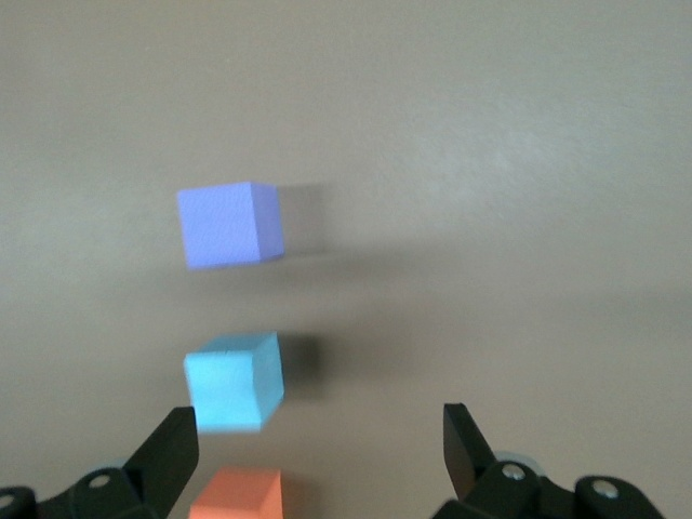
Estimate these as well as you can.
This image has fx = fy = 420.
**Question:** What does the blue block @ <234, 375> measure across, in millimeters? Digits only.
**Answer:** 82

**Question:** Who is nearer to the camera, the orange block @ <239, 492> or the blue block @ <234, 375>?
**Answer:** blue block

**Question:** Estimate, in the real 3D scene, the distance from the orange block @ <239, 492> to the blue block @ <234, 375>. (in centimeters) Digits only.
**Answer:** 13

